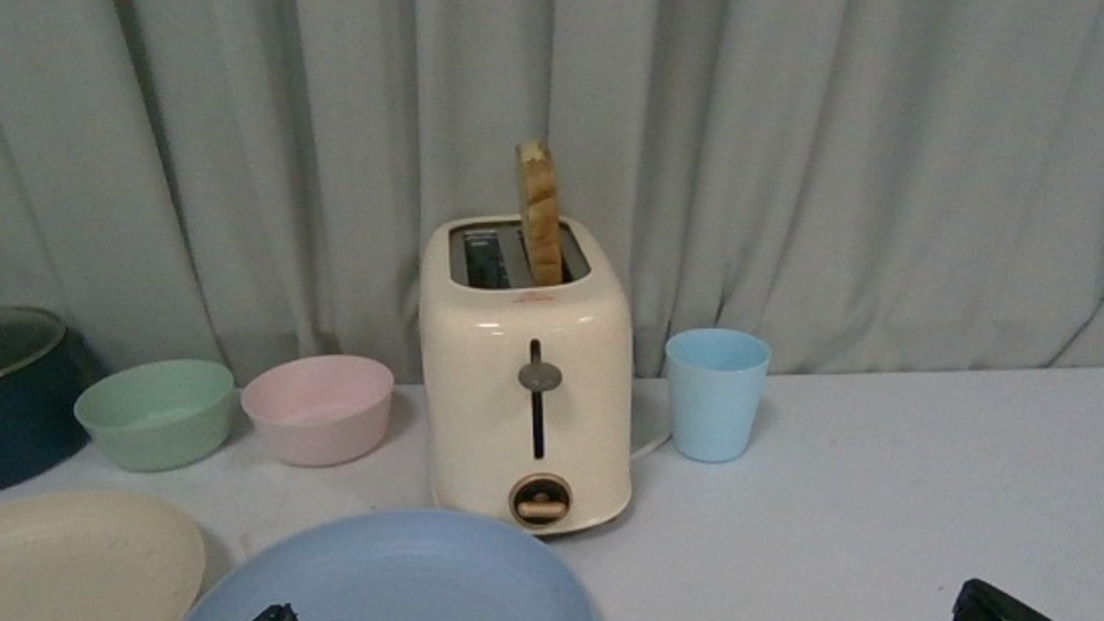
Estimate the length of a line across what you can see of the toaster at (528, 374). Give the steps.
Real size ≈ 12.6 cm
Edge pixels: (426, 379), (632, 370)
Size in the image = √((632 − 426)² + (379 − 370)²) = 206 px
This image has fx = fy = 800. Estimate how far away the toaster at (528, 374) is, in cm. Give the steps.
Distance = focal length × real size / size in the image = 800 × 12.6 / 206 = 48.9 cm
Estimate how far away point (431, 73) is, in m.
0.550
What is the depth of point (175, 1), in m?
0.542
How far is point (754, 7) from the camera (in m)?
0.523
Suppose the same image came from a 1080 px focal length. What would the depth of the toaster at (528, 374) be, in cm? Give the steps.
Distance = focal length × real size / size in the image = 1080 × 12.6 / 206 = 66.1 cm
